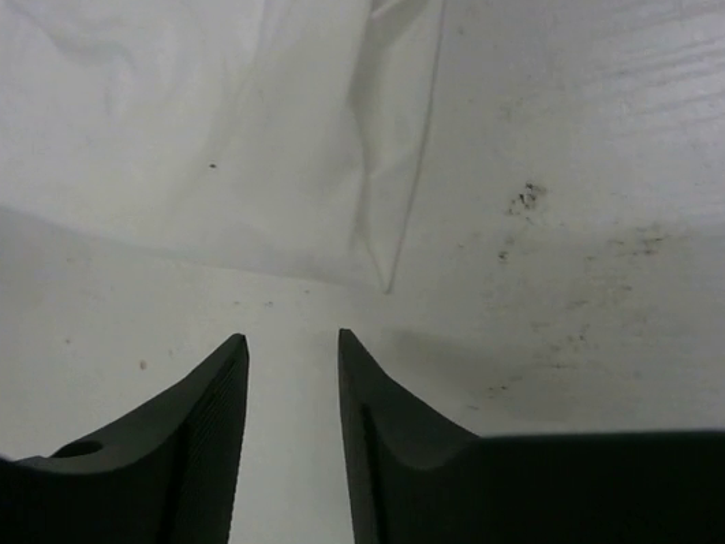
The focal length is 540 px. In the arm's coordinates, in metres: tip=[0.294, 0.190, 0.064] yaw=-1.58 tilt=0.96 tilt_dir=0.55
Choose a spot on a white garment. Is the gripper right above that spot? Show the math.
White garment: pixel (205, 101)
Where the gripper would land: (377, 318)
Offset right in the image ≈ -0.076 m
Offset up in the image ≈ 0.082 m
Image right, in the arm's axes = (cos(yaw), sin(yaw)) = (cos(-1.58), sin(-1.58)) = (-0.009, -1.000)
Image up, in the arm's axes = (-sin(yaw), cos(yaw)) = (1.000, -0.009)
Move = offset right · image right + offset up · image up = -0.076 · (-0.009, -1.000) + 0.082 · (1.000, -0.009) = (0.083, 0.075) m
New position = tip + move = (0.294, 0.190) + (0.083, 0.075) = (0.377, 0.265) m
Length of the move = √(0.083² + 0.075²) = 0.112 m
Lined up (within 0.02 m)? 0.112 ≥ 0.02, so no
